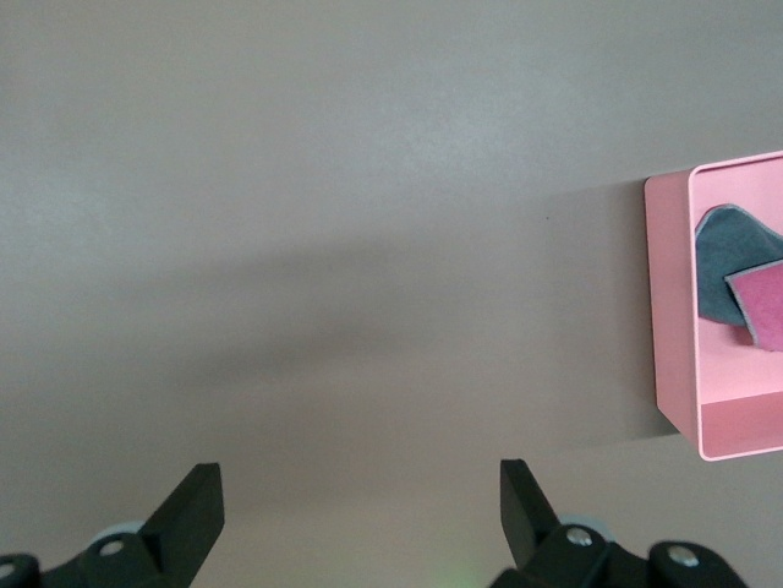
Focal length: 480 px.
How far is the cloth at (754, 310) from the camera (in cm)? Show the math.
Physical span ≈ 8.8 cm
Endpoints: (754, 267), (754, 342)
Span in the image = 342 - 267 = 75 px
Depth = focal length * physical span / span in the image = 480 * 8.8 / 75 = 56.3 cm
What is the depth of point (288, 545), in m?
0.655
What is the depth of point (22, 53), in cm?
51.1
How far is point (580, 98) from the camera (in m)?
0.525
